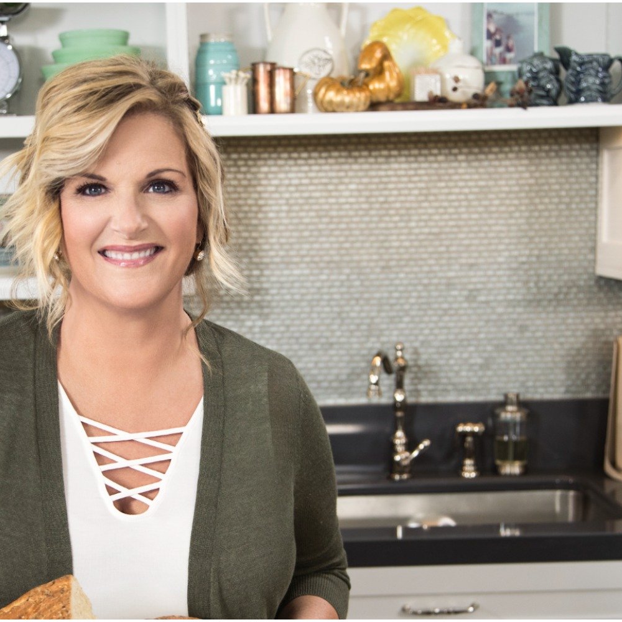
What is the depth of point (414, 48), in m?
2.391
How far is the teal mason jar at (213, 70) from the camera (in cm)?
224.0
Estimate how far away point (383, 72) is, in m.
2.232
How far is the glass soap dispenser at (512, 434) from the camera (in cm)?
253.3
